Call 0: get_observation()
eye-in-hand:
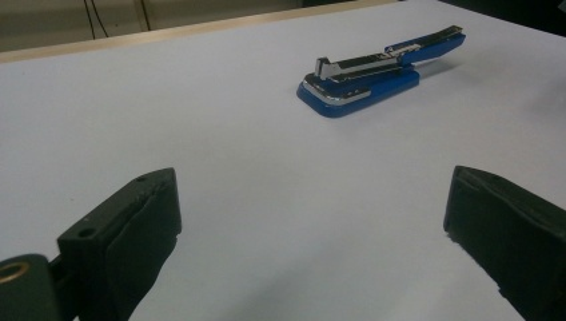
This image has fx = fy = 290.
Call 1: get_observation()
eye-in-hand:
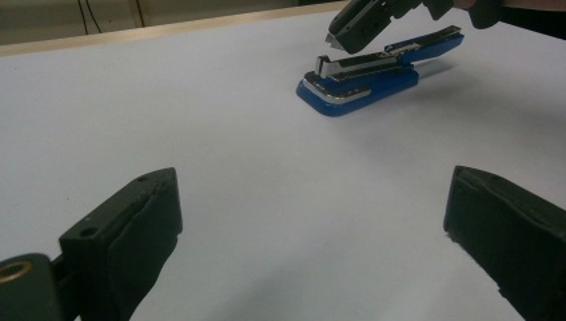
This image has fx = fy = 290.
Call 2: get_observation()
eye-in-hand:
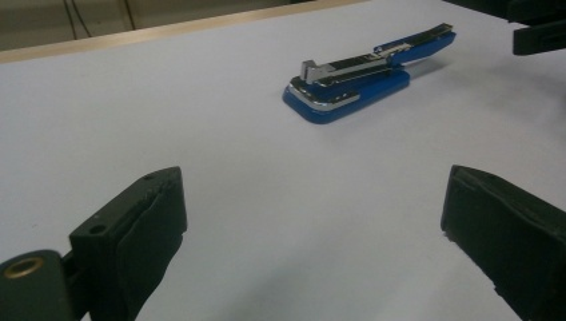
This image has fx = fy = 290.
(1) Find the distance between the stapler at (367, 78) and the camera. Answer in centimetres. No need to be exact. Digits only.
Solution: 27
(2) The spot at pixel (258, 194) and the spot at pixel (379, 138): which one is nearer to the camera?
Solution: spot at pixel (258, 194)
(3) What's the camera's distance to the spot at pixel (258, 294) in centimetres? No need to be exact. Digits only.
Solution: 14
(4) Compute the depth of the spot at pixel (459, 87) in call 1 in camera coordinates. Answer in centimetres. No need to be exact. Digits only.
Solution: 31
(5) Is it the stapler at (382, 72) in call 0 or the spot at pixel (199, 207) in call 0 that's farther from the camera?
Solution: stapler at (382, 72) in call 0
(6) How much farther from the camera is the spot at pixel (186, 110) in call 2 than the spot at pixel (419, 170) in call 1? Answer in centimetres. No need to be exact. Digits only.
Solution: 4
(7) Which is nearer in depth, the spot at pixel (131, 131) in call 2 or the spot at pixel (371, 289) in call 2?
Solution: spot at pixel (371, 289) in call 2
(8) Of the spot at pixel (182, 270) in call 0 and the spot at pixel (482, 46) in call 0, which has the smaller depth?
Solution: spot at pixel (182, 270) in call 0
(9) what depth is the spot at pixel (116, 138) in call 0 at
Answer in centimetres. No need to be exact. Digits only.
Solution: 22
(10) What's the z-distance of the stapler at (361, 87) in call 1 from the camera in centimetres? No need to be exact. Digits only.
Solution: 27
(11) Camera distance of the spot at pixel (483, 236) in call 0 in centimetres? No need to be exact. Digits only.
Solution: 8
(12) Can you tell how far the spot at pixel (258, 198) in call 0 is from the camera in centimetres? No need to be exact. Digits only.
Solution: 19
